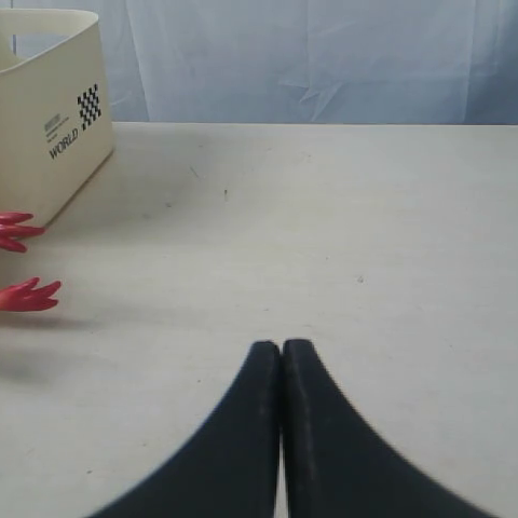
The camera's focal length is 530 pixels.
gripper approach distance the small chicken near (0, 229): 22 centimeters
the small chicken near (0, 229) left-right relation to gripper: left
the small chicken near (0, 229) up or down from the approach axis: down
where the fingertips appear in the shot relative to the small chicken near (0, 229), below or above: below
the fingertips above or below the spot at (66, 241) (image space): below
